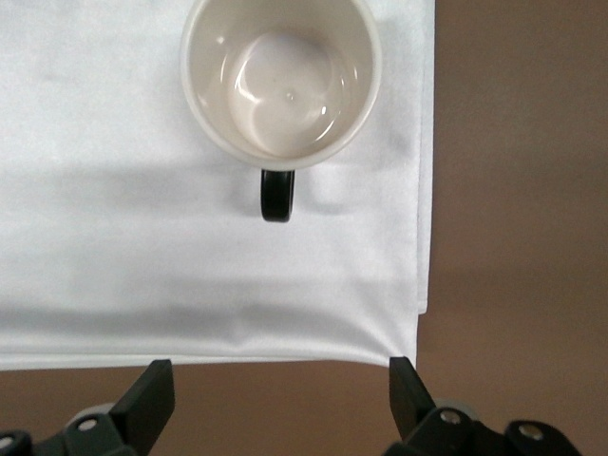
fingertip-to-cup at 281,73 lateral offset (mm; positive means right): -5
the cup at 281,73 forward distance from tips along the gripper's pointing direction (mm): 105
